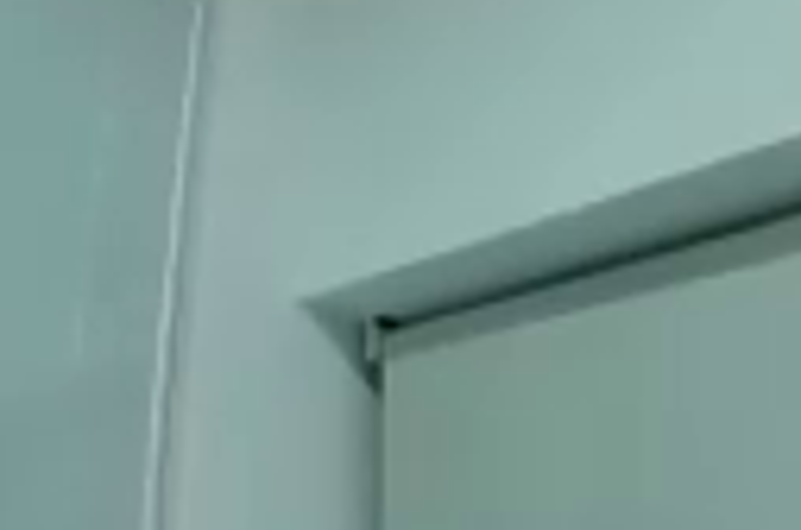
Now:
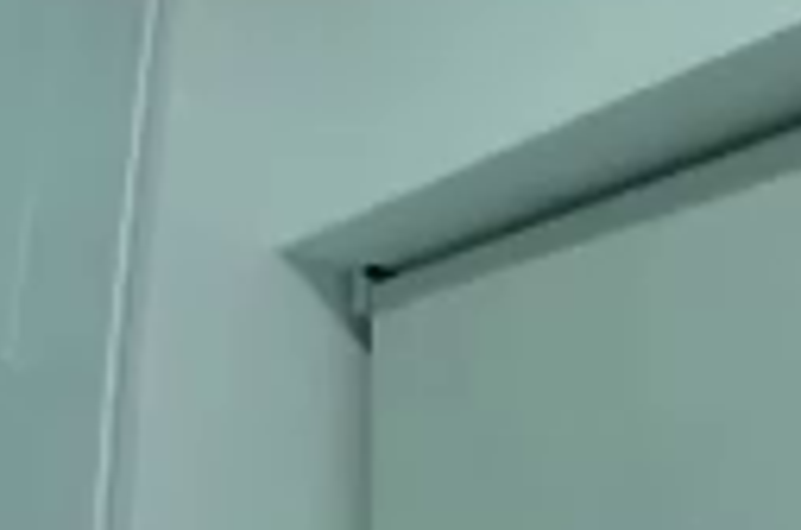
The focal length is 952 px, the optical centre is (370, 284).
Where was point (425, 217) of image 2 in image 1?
[440, 279]
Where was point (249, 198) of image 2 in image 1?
[274, 251]
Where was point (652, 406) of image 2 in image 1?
[643, 457]
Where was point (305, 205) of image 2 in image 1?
[329, 261]
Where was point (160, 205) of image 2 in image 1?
[200, 258]
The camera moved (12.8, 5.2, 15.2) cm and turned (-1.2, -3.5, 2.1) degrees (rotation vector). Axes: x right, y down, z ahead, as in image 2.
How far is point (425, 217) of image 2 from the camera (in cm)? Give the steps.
Same point in image 1: (440, 279)
Lens distortion: small
Without the rotation = (440, 279) rotated by (1.2, 3.5, -2.1) degrees = (498, 255)
Disparity in x = 498 - 425 = 73 px
Pixels from centre = 498 - 370 = 128 px
Depth = (focal length * move right - pixels from centre * move ahead) / disparity = (952 * 12.8 - 128 * 15.2) / 73 = (12185.6 - 1945.6) / 73 = 10240 / 73 = 140.3 cm
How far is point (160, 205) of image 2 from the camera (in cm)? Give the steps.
Same point in image 1: (200, 258)
Lens distortion: small
Without the rotation = (200, 258) rotated by (1.2, 3.5, -2.1) degrees = (258, 243)
Disparity in x = 258 - 160 = 98 px
Pixels from centre = 258 - 370 = -112 px
Depth = (focal length * move right - pixels from centre * move ahead) / disparity = (952 * 12.8 - (-112) * 15.2) / 98 = (12185.6 - (-1702.4)) / 98 = 13888 / 98 = 141.7 cm
